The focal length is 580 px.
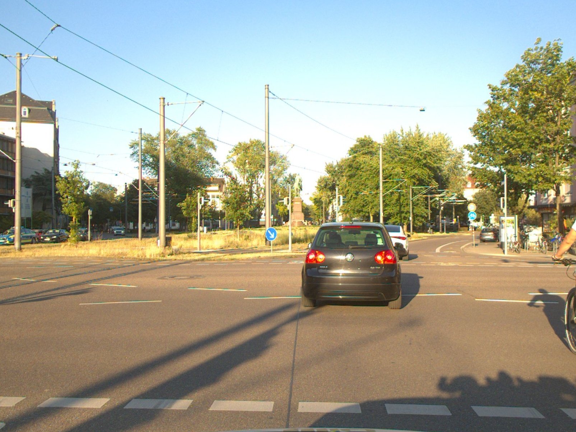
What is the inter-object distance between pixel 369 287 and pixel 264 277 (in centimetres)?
696

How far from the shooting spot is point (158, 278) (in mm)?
15953

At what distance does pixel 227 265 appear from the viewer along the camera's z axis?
67.8ft

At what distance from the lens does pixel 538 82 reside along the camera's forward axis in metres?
38.9

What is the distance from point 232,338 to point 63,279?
10035 mm

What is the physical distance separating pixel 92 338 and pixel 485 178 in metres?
47.1

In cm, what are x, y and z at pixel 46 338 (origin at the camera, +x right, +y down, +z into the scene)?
(-315, 152, 765)

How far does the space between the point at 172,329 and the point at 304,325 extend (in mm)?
1866

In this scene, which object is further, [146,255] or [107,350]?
[146,255]

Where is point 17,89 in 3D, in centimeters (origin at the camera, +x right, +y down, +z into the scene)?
(-1571, -699, 3395)

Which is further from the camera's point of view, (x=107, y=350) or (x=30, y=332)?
(x=30, y=332)

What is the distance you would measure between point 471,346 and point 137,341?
4136 millimetres

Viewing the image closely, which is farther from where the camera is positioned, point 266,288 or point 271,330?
point 266,288

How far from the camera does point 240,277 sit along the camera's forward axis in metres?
15.9

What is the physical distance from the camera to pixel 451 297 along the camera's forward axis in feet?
37.1

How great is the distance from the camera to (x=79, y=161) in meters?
40.3

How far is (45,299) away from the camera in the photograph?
38.3 feet

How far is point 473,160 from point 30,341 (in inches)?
1953

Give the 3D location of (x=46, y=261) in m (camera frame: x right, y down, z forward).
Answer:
(-9.88, 1.77, 24.00)

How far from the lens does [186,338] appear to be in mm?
7495

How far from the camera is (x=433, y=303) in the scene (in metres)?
10.5

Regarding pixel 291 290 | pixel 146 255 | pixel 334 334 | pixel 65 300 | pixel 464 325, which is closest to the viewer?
pixel 334 334

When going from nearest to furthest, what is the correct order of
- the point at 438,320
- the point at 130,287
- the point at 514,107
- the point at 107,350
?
1. the point at 107,350
2. the point at 438,320
3. the point at 130,287
4. the point at 514,107
